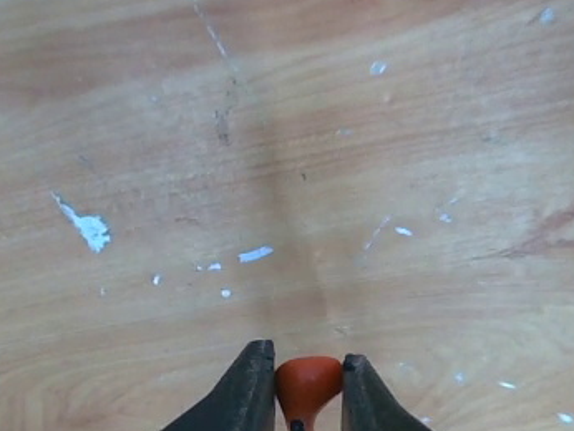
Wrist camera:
**Question:** What's the z-distance of the spot at (100,343) from the camera?
(A) 17.4cm
(B) 34.2cm
**Answer:** (A) 17.4cm

**Question:** Between the spot at (559,77) and the spot at (488,418), how much farther out is the latter?
(A) 1.2cm
(B) 2.4cm
**Answer:** (B) 2.4cm

**Question:** Find the distance between the spot at (40,309) and the camera.
(A) 9.0cm
(B) 17.1cm
(C) 32.8cm
**Answer:** (B) 17.1cm

**Question:** I'd like the distance from the camera to the spot at (82,204).
(A) 9.5cm
(B) 16.4cm
(C) 28.1cm
(D) 5.6cm
**Answer:** (B) 16.4cm

